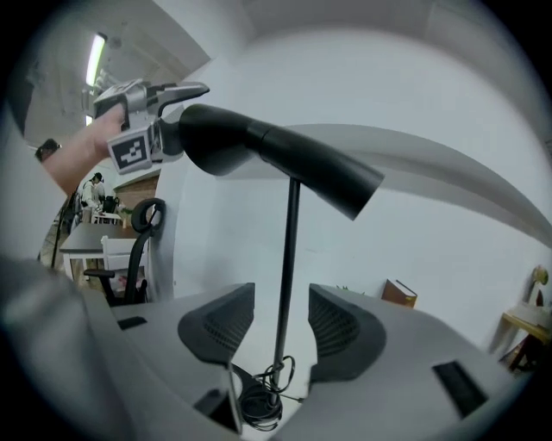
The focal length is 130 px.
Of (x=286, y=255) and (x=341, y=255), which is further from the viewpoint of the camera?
(x=341, y=255)

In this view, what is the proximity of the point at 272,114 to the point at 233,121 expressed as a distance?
0.395 m

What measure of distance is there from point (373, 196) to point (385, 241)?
177mm

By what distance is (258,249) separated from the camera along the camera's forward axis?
57.6 cm

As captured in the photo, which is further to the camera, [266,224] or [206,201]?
[206,201]

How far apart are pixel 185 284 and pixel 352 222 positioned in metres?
0.852

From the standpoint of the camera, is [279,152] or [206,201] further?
[206,201]

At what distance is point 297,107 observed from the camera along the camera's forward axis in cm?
38.4

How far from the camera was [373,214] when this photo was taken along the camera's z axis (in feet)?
1.410

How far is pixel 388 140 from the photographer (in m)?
0.332

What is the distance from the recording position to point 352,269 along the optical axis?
0.439 meters

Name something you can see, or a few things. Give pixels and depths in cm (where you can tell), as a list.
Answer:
- coiled cable (259, 400)
- stem (289, 259): 12.0 cm

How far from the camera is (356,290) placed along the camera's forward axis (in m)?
0.423

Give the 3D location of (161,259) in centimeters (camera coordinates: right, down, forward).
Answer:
(-62.6, 21.8, 55.3)

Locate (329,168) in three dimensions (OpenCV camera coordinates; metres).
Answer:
(0.041, -0.040, 0.093)

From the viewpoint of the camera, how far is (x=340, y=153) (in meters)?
0.094

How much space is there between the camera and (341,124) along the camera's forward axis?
339 millimetres

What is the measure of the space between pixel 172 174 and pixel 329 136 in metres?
0.797
